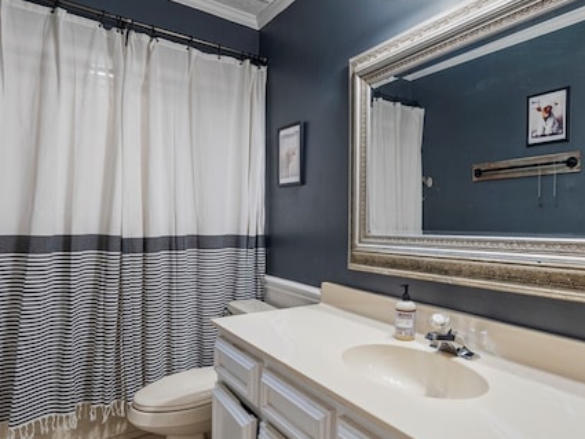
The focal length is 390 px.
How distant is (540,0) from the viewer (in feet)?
3.38

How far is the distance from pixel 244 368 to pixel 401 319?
1.79ft

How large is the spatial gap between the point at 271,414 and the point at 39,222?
55.3 inches

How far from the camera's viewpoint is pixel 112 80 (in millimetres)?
2077

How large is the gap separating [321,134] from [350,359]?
1.18 meters

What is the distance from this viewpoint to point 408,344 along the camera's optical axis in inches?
48.2

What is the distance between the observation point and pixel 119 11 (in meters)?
2.16

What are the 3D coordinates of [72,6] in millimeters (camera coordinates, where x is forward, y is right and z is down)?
(1981, -1037, -1020)

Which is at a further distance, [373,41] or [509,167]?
[373,41]

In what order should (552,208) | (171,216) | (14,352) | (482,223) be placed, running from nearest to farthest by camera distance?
(552,208) < (482,223) < (14,352) < (171,216)

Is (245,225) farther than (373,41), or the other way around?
(245,225)

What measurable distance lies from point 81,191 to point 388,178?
4.80 ft

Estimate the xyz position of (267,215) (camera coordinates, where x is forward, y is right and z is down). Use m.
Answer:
(2.48, -0.14, -0.03)

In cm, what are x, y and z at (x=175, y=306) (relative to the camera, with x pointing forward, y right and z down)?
(221, -62, 47)

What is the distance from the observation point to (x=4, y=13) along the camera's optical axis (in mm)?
1821

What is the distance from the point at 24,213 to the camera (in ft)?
6.26

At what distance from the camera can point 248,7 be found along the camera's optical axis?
7.89 ft

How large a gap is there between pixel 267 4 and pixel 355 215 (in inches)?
57.9

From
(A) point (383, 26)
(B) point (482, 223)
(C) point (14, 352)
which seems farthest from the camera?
(C) point (14, 352)

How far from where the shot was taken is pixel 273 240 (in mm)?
2421

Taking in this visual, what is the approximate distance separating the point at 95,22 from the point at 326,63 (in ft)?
3.79

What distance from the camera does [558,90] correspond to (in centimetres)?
101

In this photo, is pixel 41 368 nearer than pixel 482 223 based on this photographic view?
No
